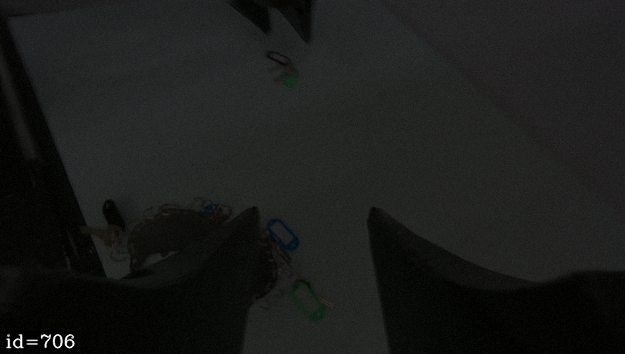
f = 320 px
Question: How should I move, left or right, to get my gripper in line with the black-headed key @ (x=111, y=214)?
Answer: left

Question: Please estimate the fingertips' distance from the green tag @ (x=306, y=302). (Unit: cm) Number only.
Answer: 24.4

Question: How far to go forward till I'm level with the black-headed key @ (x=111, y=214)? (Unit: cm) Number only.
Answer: 11.7

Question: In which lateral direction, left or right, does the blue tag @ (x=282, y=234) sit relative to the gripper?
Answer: left

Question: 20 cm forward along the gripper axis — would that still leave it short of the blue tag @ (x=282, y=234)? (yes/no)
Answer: no

